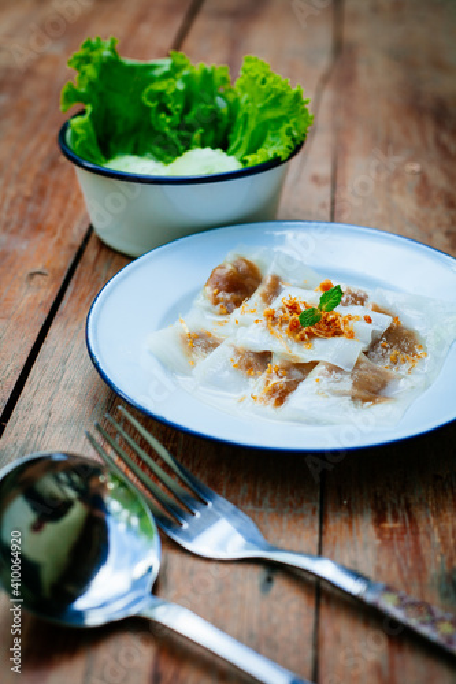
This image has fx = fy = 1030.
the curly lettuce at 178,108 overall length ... 13.3 cm
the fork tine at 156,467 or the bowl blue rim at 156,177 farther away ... the bowl blue rim
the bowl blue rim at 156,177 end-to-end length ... 10.5 cm
